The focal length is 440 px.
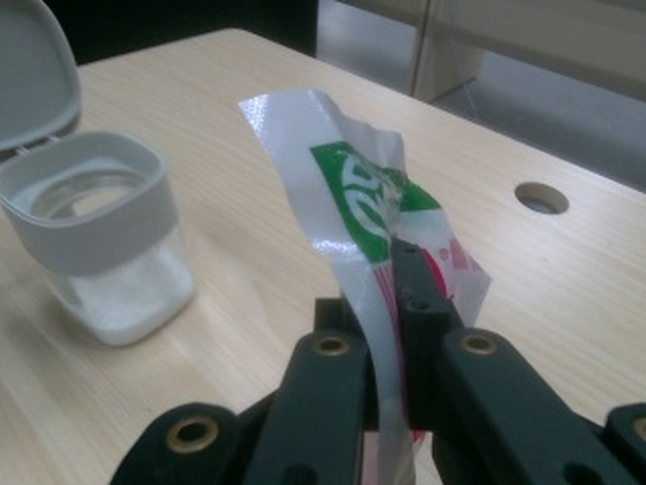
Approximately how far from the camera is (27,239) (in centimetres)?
22.2

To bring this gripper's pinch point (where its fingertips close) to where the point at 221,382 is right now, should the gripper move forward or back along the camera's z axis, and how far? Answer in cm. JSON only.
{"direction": "forward", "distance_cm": 14.9}

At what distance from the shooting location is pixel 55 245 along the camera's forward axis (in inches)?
8.36

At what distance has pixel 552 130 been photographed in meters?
1.780

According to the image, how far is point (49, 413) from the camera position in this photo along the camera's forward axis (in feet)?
0.805

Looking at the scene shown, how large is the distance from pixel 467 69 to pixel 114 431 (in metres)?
2.124

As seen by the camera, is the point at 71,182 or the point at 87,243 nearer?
the point at 87,243

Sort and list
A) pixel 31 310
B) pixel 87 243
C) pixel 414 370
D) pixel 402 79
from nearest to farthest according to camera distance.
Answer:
1. pixel 414 370
2. pixel 87 243
3. pixel 31 310
4. pixel 402 79

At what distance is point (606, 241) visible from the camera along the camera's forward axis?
1.201ft

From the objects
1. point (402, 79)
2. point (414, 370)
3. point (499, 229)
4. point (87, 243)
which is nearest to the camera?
point (414, 370)

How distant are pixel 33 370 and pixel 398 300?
268mm

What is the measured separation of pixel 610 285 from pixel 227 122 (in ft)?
1.319

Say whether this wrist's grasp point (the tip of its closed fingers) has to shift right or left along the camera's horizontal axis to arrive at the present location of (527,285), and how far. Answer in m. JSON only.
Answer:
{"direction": "right", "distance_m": 0.142}

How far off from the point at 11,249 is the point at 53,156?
0.133m

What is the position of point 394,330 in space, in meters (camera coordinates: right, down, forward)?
(0.013, 0.016, 0.078)

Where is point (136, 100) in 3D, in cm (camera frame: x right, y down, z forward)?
(-22.0, -16.8, 52.3)

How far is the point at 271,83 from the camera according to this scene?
56.8cm

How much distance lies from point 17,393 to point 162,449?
0.259 meters

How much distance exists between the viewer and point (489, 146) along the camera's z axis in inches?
18.66

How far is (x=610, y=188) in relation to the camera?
42.9 centimetres

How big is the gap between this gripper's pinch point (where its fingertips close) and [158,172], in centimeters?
16.2

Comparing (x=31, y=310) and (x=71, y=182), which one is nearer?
(x=71, y=182)

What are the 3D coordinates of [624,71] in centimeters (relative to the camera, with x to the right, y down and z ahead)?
(91.1, -51.5, 128.6)

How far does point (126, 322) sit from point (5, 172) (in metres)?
0.102

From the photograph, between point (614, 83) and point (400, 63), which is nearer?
point (614, 83)

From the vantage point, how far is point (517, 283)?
1.075 feet

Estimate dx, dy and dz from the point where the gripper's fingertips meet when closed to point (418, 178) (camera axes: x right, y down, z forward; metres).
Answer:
(0.081, -0.068, 0.312)
